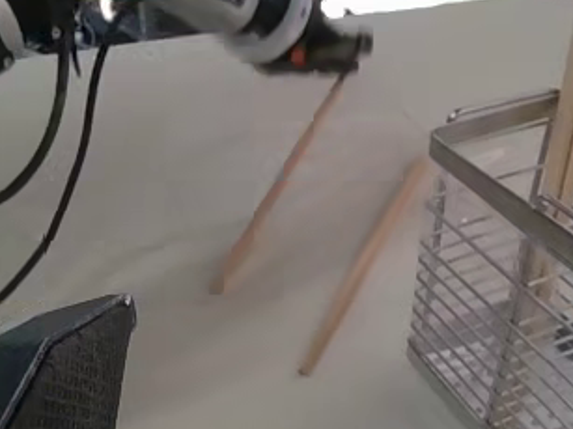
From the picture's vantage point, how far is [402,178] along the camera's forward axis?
1.753 feet

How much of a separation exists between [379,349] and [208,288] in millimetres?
109

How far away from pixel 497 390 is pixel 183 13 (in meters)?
0.242

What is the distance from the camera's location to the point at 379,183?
1.728 feet

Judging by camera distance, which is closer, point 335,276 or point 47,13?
point 47,13

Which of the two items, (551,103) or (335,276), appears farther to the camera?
(335,276)

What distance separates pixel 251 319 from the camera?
41.3cm

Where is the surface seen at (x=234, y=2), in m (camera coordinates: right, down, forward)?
(-0.026, -0.107, 0.382)

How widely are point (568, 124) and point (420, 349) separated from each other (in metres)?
0.132

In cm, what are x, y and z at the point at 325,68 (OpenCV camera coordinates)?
(2.4, -8.9, 45.9)

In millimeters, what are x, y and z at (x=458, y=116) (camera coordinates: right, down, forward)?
(71, -40, 310)

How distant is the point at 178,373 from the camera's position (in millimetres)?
378

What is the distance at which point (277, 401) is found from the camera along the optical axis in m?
0.363

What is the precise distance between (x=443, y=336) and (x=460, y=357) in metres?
0.016

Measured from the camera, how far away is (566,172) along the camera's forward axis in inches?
12.83

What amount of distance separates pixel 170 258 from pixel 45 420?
393mm

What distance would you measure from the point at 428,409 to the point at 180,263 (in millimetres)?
180

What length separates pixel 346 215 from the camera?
0.496m

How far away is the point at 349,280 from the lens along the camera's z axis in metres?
0.438

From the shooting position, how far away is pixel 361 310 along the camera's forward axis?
1.369 feet
